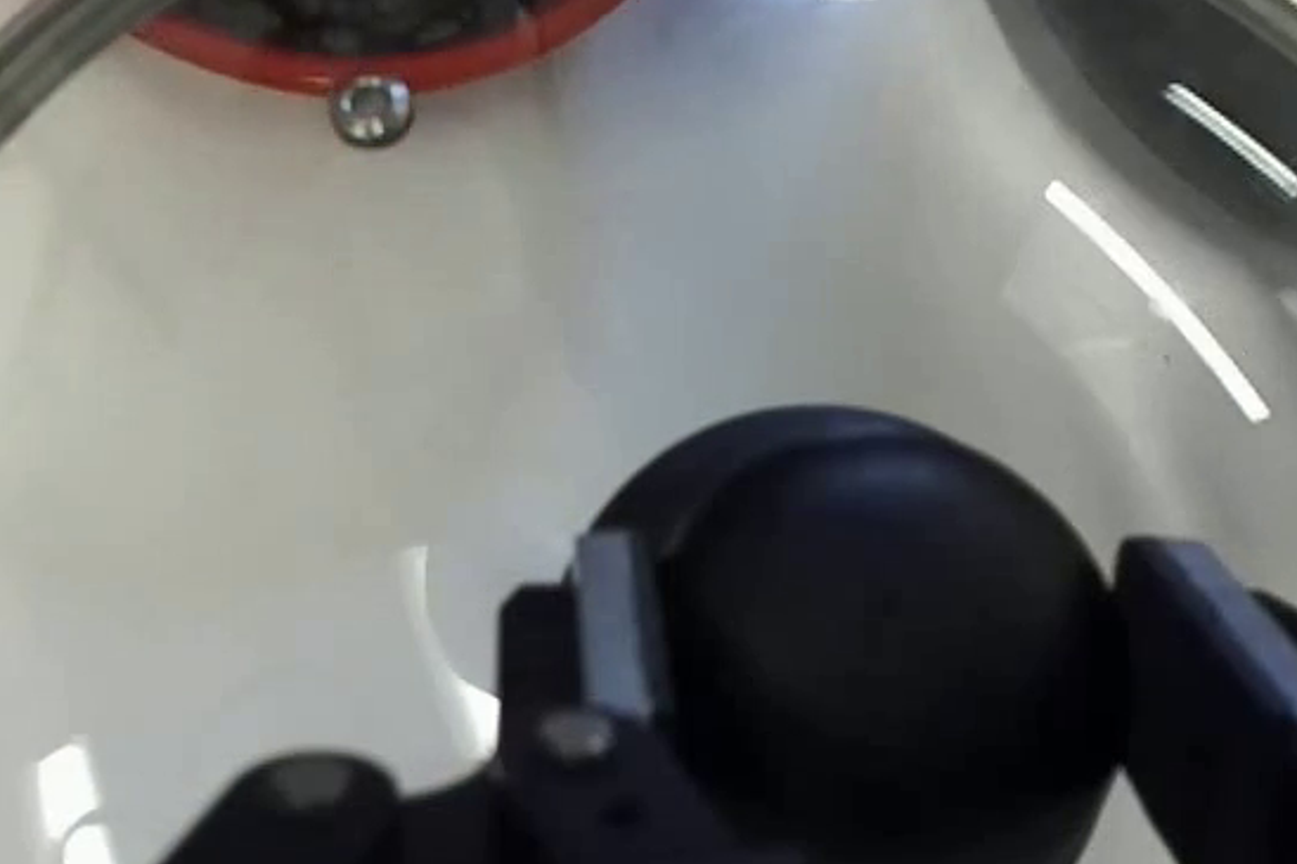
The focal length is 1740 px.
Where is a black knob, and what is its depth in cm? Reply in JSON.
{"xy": [893, 623], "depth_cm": 15.8}
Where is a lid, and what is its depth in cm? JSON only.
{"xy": [218, 387], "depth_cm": 21.5}
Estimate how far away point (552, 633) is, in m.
0.15
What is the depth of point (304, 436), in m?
0.21
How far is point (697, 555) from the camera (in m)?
0.16
